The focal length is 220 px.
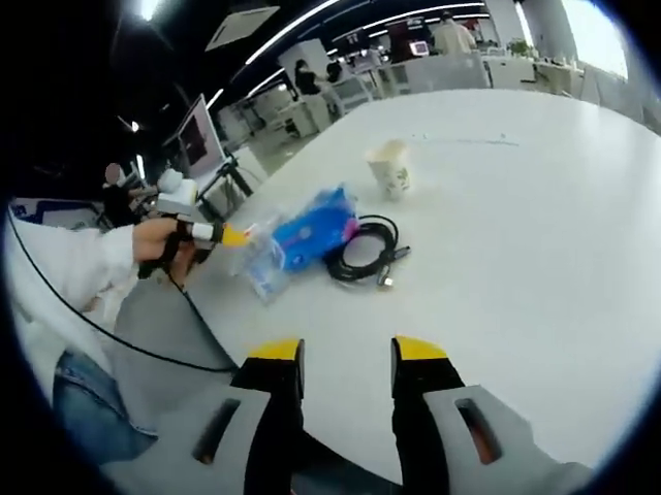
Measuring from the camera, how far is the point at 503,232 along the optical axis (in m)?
0.224

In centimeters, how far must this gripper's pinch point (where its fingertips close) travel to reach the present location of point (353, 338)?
10.6

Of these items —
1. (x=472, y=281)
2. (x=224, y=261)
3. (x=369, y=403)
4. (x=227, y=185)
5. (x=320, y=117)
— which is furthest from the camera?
(x=320, y=117)

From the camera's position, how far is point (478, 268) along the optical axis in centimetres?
21.1

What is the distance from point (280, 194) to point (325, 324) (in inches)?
16.72

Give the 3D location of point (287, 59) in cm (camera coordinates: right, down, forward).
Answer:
(-132.3, -428.4, 371.8)

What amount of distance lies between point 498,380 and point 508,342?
1.46 inches

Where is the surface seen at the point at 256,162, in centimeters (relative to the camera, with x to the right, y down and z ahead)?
(-89.0, -79.9, 201.7)

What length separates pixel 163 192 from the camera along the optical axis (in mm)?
262

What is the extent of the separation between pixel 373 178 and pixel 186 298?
1.757 ft

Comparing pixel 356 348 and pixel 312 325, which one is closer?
pixel 356 348

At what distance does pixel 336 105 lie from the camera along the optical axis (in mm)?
3268

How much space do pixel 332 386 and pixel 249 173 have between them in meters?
2.181

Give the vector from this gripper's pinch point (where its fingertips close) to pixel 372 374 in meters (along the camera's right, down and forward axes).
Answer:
(0.017, 0.077, 0.057)

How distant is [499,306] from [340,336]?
17.5 cm

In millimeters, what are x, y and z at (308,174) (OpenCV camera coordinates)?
(-99, -183, 588)

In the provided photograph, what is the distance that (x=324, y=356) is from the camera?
8.56 inches

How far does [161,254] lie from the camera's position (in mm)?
281

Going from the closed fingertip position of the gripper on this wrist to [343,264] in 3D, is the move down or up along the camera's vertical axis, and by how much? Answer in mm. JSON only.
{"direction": "up", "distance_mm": 24}

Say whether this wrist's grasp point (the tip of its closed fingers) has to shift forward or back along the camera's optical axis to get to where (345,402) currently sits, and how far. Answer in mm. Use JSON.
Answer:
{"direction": "forward", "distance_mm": 44}

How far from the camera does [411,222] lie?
305mm

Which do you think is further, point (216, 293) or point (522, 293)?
point (216, 293)

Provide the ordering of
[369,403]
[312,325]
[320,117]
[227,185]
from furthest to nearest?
[320,117], [227,185], [312,325], [369,403]

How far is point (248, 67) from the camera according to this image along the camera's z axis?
3595mm

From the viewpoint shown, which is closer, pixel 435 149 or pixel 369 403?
pixel 369 403

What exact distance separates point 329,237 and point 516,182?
0.315m

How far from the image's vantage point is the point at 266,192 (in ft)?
2.082
